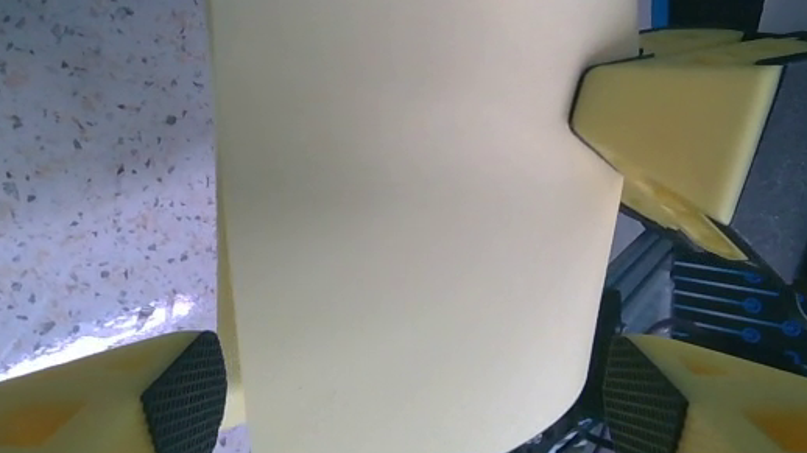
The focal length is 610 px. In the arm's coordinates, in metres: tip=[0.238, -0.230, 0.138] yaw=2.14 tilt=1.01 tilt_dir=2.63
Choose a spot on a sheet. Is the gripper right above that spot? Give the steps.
Sheet: pixel (405, 156)
Spot straight below the gripper: (281, 321)
Offset right in the picture ≈ 0.021 m
Offset up in the picture ≈ 0.029 m
Picture right, in the arm's axes = (cos(yaw), sin(yaw)) = (cos(2.14), sin(2.14)) = (-0.539, 0.842)
Picture up, in the arm's axes = (-sin(yaw), cos(yaw)) = (-0.842, -0.539)
Move = offset right × picture right + offset up × picture up = 0.021 × (-0.539, 0.842) + 0.029 × (-0.842, -0.539) = (-0.036, 0.002) m
New position = tip + move = (0.238, -0.230) + (-0.036, 0.002) = (0.202, -0.228) m
Distance to move = √((-0.036)² + 0.002²) = 0.036 m
Lined up (within 0.02 m)? 0.036 ≥ 0.02, so no
